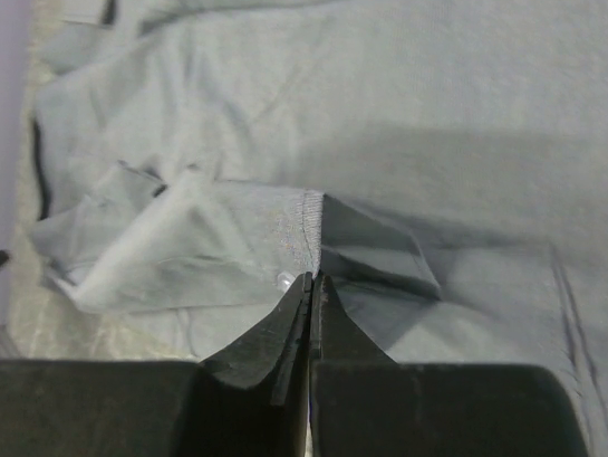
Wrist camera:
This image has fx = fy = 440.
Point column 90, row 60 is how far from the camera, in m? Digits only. 0.487
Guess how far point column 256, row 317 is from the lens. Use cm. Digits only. 30.1
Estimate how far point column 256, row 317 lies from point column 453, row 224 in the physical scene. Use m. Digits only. 0.153
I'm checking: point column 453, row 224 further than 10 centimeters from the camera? Yes
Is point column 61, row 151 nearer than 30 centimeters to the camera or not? No
